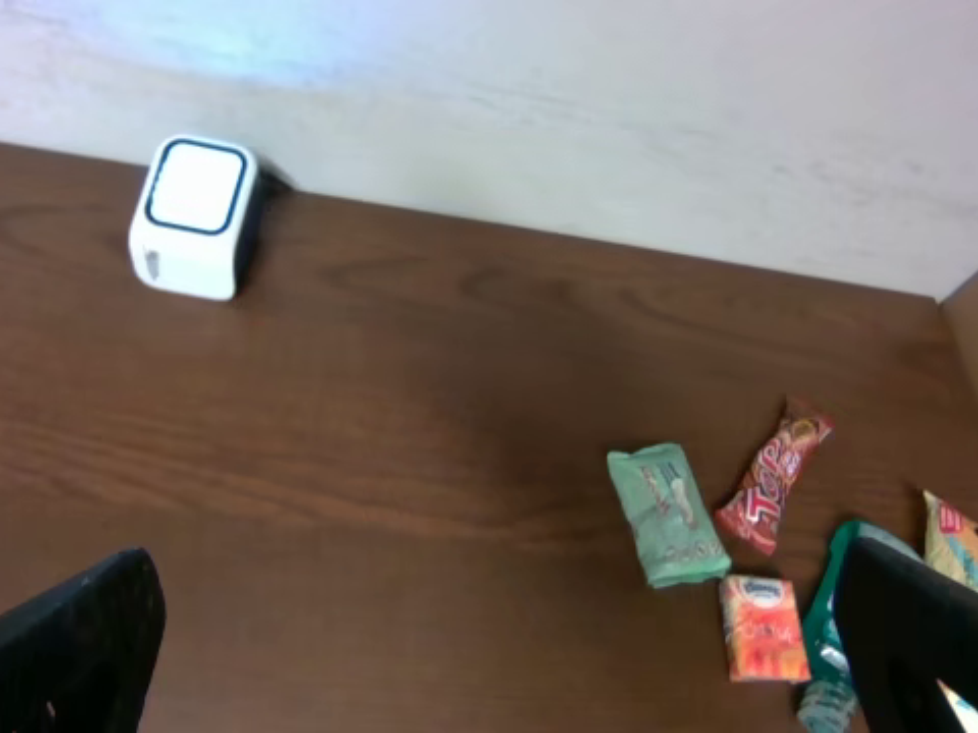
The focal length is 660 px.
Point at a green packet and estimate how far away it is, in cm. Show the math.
Pixel: (681, 550)
Opposite edges: (646, 449), (692, 581)
Span in the image = √((692 − 646)² + (581 − 449)²) = 140 px
True span ≈ 11.0 cm
Distance = focal length × true span / span in the image = 660 × 11.0 / 140 = 51.9 cm
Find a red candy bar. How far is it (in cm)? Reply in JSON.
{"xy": [748, 516], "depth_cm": 54.2}
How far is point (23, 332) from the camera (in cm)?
55.3
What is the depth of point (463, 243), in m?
0.68
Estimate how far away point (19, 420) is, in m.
0.51
